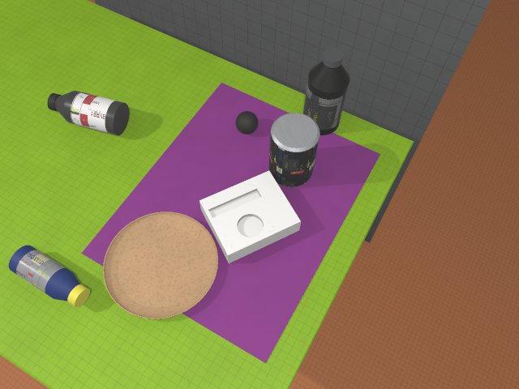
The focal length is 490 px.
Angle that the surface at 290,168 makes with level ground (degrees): 90
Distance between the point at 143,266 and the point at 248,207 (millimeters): 182
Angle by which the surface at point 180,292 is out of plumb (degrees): 90
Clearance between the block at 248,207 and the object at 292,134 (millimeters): 6
